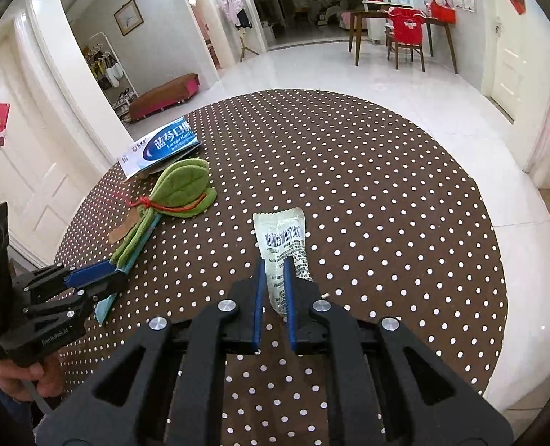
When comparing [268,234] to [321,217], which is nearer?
[268,234]

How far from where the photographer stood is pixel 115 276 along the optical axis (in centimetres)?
14.1

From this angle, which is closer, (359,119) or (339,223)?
(339,223)

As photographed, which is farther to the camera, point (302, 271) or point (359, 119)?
point (359, 119)

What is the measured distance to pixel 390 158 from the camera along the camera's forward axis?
0.173 m

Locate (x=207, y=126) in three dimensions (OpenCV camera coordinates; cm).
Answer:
(-9.9, -13.9, 29.3)

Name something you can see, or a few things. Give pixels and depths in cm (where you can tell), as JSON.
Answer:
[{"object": "dotted desk", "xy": [381, 201], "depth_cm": 15.1}, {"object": "clear wrapper", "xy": [284, 237]}]

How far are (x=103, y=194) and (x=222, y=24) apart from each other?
4.127m

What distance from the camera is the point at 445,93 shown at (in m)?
1.391

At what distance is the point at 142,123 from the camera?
270.8 centimetres

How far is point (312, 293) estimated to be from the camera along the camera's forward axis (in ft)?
0.311

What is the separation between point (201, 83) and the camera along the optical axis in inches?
102.68

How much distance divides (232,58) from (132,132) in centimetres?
217.2

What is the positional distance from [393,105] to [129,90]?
3697 mm

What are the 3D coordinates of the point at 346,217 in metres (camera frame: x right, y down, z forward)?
(0.050, -0.004, 0.152)

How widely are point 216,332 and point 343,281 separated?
85 mm

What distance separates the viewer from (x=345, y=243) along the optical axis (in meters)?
0.141

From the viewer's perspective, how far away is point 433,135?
1.124 meters
